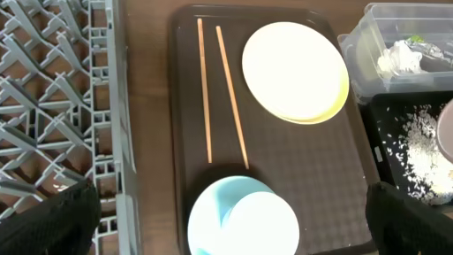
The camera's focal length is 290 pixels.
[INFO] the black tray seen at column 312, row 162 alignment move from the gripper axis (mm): right 122, then down 206
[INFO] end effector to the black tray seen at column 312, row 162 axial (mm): 272
